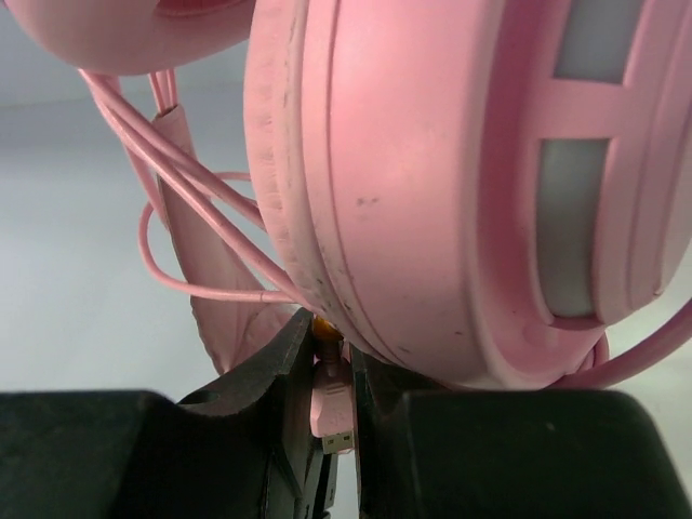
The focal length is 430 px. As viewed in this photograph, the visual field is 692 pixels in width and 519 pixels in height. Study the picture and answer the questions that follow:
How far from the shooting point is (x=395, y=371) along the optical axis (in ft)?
0.291

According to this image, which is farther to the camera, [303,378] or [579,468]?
[303,378]

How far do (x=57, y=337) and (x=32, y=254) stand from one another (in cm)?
13.5

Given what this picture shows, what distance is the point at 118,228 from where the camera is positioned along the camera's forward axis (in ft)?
2.174

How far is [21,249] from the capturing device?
64.0cm

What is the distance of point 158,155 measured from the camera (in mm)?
109

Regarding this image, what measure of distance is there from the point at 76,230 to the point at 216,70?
0.334m

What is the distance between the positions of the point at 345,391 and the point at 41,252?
2.271 ft

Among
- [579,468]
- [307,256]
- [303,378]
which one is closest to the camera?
[579,468]

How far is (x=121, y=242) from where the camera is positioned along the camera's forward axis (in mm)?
658

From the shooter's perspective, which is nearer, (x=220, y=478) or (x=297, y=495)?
(x=220, y=478)

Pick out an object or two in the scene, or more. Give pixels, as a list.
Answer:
- ear cup (433,184)

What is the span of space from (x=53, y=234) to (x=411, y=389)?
2.427 ft

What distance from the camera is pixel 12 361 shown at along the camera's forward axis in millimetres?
604

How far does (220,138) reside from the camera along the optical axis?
712 mm

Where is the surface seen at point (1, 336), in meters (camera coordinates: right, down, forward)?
(-0.500, 0.107, 0.610)

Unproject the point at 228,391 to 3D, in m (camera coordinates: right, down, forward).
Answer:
(-0.022, 0.023, 0.077)

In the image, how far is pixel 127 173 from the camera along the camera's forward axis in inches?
26.88
